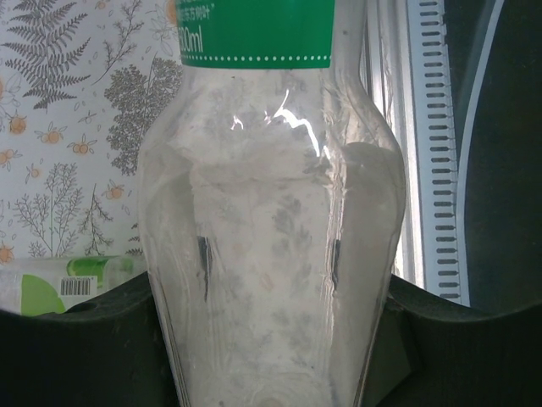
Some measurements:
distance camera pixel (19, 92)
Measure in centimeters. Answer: 36.1 centimeters.
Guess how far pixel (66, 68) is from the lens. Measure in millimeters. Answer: 361 millimeters.
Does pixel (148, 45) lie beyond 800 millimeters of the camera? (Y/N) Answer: N.
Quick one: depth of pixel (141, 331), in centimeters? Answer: 7.6 centimeters.
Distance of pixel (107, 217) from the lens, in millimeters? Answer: 340 millimeters.
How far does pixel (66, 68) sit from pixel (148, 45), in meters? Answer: 0.095 meters.
